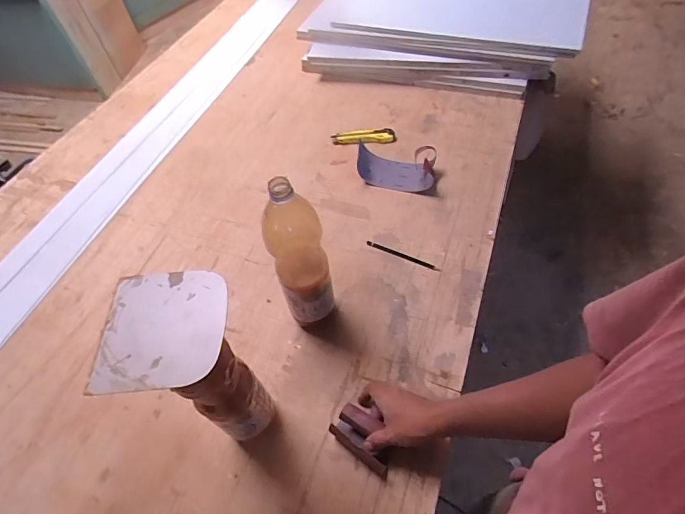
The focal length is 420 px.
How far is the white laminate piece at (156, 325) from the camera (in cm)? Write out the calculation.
Edge pixels: (85, 394), (223, 278)
True size across the view: about 18.2 cm
Size in pixels = sqrt((223 - 85)^2 + (394 - 278)^2) = 180 px
Depth = focal length * true size / size in pixels = 420 * 18.2 / 180 = 42.5 cm
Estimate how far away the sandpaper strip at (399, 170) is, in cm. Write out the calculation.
Edge pixels: (356, 167), (433, 170)
True size across the view: about 18.1 cm
Size in pixels = sqrt((433 - 356)^2 + (170 - 167)^2) = 77 px
Depth = focal length * true size / size in pixels = 420 * 18.1 / 77 = 98.7 cm
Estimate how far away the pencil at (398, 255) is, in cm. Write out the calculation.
Edge pixels: (366, 242), (440, 270)
True size across the view: about 16.4 cm
Size in pixels = sqrt((440 - 366)^2 + (270 - 242)^2) = 79 px
Depth = focal length * true size / size in pixels = 420 * 16.4 / 79 = 87.2 cm
